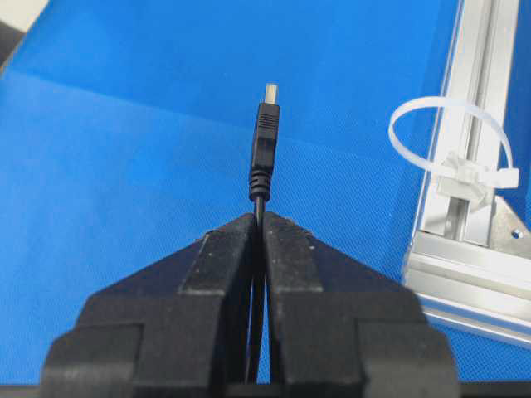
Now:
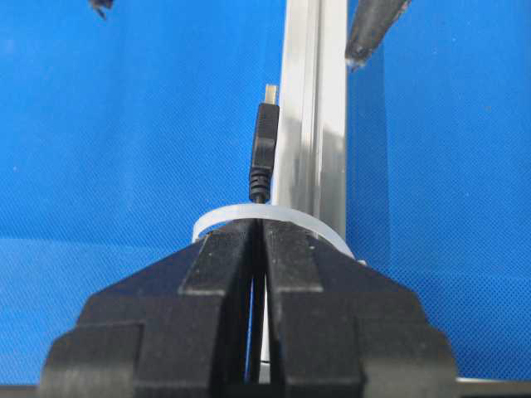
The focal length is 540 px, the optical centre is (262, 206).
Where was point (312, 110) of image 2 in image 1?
[481, 57]
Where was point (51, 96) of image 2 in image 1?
[256, 23]
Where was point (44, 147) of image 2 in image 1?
[248, 60]
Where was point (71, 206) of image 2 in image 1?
hidden
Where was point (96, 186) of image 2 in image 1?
[287, 96]
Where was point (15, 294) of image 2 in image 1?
[218, 163]
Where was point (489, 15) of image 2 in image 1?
out of view
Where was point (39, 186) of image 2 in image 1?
[242, 88]
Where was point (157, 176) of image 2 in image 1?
[336, 95]
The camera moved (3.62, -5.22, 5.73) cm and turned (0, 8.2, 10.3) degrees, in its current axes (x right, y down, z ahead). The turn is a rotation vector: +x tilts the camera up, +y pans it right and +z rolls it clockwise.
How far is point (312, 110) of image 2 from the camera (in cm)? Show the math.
In image 1: (481, 57)
Lens distortion: small
Corrected for the turn = (481, 57) rotated by (0, -8.2, -10.3) degrees = (367, 35)
Disparity in y = 35 − 110 = -75 px
Pixels from centre = 35 − 206 = -171 px
Depth = (focal length × move down − pixels from centre × move ahead) ÷ disparity = (540 × (-5.22) − (-171) × 5.73) ÷ (-75) = (-2818.8 − (-979.83)) ÷ (-75) = -1838.97 ÷ (-75) = 24.5 cm
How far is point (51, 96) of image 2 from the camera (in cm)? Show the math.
In image 1: (256, 23)
Lens distortion: small
Corrected for the turn = (256, 23) rotated by (0, -8.2, -10.3) degrees = (145, 31)
Disparity in x = 145 − 51 = 94 px
Pixels from centre = 145 − 262 = -117 px
Depth = (focal length × move right − pixels from centre × move ahead) ÷ disparity = (540 × 3.62 − (-117) × 5.73) ÷ 94 = (1954.8 − (-670.41)) ÷ 94 = 2625.21 ÷ 94 = 27.9 cm
